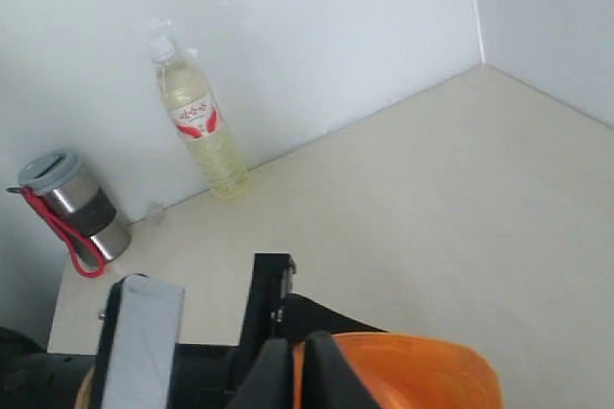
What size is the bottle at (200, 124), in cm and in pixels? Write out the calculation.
Real size ~ 23.5 cm
Edge pixels: (159, 37), (234, 195)
Size in the image = sqrt((234 - 159)**2 + (195 - 37)**2) = 175 px
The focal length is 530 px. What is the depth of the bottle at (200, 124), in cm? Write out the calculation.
Depth = focal length * real size / size in the image = 530 * 23.5 / 175 = 71.2 cm
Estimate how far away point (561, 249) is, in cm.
50.2
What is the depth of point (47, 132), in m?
0.713
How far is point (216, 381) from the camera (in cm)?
23.2
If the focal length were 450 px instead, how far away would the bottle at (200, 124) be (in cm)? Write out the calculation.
Depth = focal length * real size / size in the image = 450 * 23.5 / 175 = 60.4 cm
